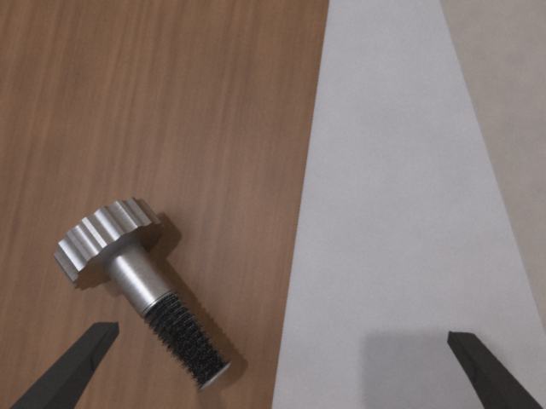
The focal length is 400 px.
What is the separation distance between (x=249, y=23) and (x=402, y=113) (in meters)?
0.099

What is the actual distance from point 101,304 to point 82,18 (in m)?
0.167

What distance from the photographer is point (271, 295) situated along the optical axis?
0.663 ft

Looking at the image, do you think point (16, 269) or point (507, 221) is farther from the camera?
point (16, 269)

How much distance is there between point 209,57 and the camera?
226 millimetres

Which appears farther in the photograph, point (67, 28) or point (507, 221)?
point (67, 28)

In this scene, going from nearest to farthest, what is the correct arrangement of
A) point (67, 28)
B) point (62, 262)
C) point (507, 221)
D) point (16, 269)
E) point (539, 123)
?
point (62, 262) → point (507, 221) → point (16, 269) → point (67, 28) → point (539, 123)

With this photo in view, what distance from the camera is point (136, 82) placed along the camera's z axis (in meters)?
0.229

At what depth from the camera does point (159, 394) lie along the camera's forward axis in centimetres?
20.1

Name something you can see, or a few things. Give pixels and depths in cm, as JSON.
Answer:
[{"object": "bolt", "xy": [138, 280], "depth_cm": 17.7}]

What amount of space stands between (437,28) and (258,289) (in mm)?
167

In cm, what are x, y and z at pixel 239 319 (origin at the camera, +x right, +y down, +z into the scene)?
(-1.7, 5.8, 20.2)

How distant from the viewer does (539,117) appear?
1.016 meters

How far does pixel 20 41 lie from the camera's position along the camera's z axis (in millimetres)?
241

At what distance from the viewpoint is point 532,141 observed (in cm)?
100.9

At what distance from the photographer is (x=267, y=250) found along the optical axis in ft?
0.676

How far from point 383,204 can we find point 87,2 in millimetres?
209

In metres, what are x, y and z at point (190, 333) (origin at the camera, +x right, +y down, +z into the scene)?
(-0.036, 0.056, 0.176)
